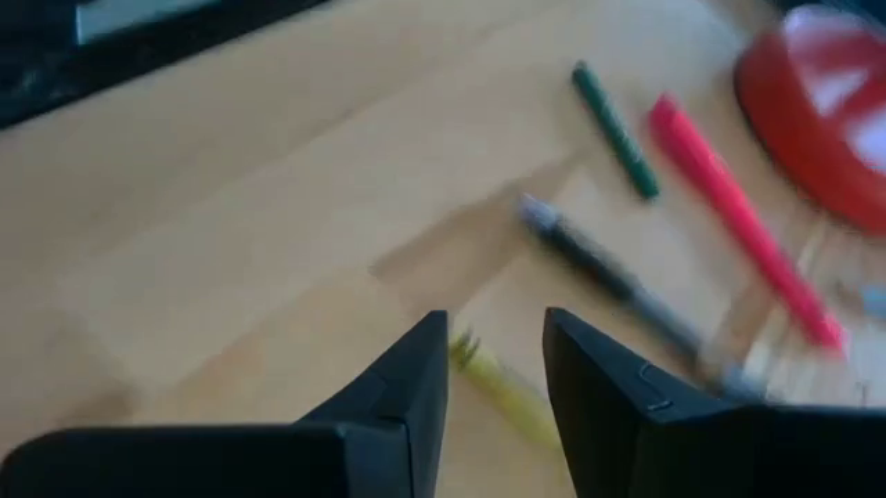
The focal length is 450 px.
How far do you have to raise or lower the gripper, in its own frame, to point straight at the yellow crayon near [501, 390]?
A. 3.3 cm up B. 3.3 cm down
B
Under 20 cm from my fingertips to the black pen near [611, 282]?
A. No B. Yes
B
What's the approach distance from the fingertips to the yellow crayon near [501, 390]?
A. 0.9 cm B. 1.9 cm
B
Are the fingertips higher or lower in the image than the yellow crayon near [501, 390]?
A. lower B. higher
B
